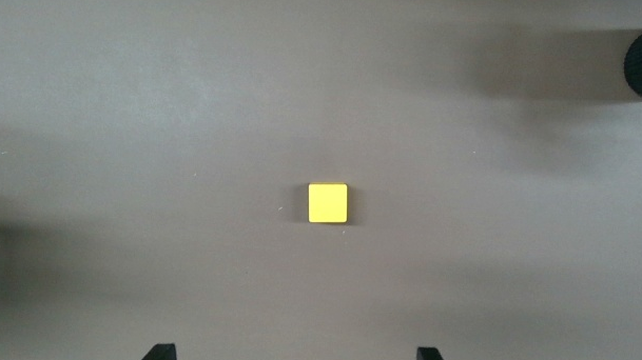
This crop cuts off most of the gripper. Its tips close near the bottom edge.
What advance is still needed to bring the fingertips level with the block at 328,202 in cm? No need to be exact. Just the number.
38

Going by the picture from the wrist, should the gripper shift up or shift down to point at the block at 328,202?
up

